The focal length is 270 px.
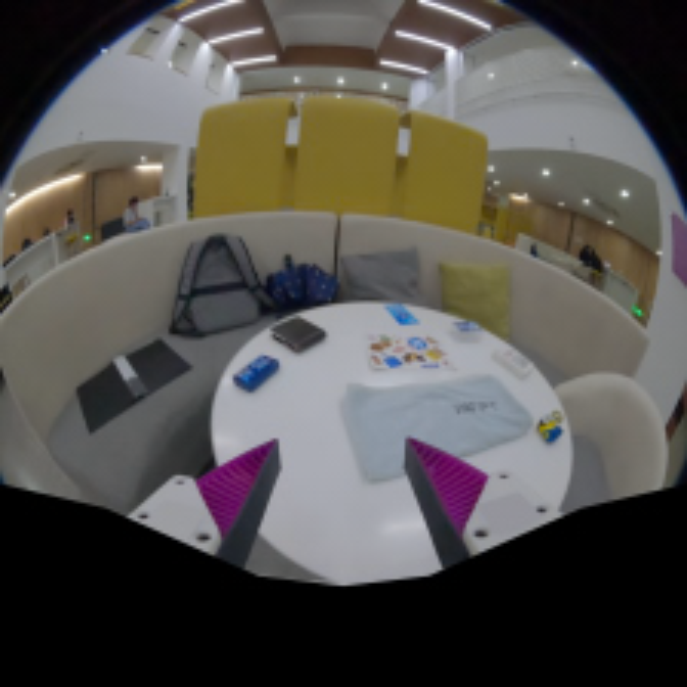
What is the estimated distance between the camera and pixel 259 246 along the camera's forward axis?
127.9cm

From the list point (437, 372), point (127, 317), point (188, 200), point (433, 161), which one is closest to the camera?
point (437, 372)

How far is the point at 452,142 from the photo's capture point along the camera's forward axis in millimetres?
1198

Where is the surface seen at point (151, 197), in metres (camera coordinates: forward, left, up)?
(5.171, 5.415, 4.078)

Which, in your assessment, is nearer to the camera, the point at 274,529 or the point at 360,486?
the point at 274,529

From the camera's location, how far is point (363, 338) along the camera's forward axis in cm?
69.7

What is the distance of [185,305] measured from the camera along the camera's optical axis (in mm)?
1029

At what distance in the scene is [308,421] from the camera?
0.453m

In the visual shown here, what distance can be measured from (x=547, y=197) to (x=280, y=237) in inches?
351.52

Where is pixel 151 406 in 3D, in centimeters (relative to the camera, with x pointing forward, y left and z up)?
(67.7, 61.5, -20.5)

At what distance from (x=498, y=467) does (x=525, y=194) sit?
10034 millimetres

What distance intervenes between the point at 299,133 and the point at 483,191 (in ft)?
3.949

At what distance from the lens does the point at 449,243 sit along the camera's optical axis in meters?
1.341

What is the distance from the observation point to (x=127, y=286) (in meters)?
0.860

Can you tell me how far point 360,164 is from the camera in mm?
1259

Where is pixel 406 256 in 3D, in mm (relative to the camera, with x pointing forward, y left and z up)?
(1354, -332, 460)

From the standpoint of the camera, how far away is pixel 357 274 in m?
1.333

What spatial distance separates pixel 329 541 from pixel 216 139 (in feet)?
5.784

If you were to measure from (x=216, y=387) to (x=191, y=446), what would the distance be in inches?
8.81

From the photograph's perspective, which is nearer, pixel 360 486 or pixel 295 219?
pixel 360 486

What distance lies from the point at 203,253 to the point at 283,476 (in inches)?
43.06

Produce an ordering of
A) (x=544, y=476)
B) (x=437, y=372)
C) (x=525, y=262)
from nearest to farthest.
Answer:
(x=544, y=476), (x=437, y=372), (x=525, y=262)

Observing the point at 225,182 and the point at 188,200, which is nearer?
the point at 225,182
